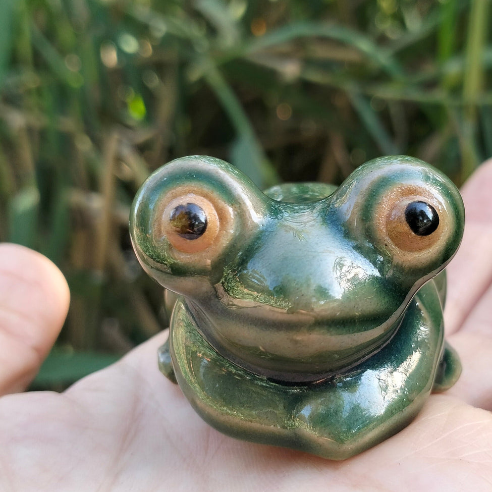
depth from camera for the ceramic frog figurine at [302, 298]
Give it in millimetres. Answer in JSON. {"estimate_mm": 146}
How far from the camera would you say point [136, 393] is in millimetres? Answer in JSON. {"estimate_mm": 186}
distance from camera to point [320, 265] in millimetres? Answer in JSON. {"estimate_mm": 147}
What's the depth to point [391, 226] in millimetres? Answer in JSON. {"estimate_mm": 148}
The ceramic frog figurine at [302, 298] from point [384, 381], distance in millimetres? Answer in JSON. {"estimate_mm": 25}
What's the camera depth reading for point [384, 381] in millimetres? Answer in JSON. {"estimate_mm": 159}
